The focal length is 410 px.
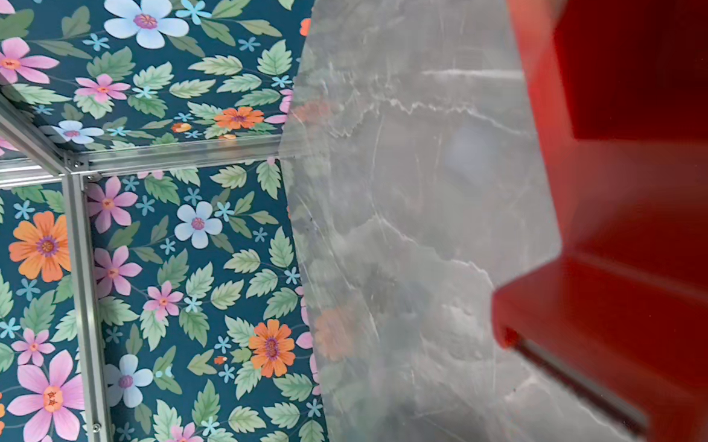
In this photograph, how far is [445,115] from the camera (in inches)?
8.86

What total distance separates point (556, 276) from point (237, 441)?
0.80 m

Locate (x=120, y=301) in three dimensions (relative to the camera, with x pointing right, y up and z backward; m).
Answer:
(-0.436, -0.142, -0.726)

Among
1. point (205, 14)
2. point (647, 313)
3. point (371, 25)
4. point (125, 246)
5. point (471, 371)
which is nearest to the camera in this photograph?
point (647, 313)

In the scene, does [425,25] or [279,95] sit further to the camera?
[279,95]

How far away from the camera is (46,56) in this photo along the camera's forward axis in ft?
1.55

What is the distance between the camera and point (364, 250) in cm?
38.1

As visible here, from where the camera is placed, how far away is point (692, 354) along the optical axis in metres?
0.06

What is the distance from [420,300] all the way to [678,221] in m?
0.22

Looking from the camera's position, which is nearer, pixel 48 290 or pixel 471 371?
pixel 471 371

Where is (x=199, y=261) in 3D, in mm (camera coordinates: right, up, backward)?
(-305, -77, -781)

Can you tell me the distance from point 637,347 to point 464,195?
15.4 cm

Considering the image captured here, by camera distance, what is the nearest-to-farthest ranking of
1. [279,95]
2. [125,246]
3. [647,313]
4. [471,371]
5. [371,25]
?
[647,313] < [471,371] < [371,25] < [279,95] < [125,246]

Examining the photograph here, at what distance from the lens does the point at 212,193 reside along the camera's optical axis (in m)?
0.81

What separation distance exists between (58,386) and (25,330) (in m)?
0.11

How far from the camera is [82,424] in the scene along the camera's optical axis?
0.67 meters

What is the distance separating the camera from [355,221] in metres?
0.39

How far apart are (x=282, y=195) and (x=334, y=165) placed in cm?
43.2

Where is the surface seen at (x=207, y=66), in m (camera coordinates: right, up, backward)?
(-0.203, 0.199, -0.562)

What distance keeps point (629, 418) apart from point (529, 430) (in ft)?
0.49

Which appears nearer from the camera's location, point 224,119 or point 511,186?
point 511,186

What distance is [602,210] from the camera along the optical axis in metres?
0.09

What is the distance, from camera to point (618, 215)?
85mm
